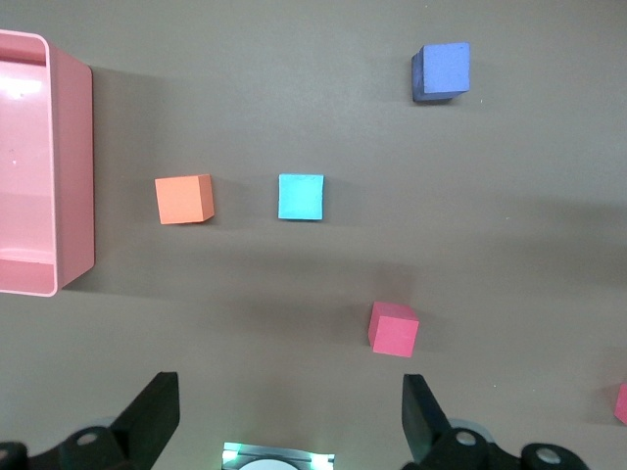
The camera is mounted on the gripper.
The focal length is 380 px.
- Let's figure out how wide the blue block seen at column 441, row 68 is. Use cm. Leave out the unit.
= 7.3
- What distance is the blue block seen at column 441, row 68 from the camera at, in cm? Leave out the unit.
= 48.3
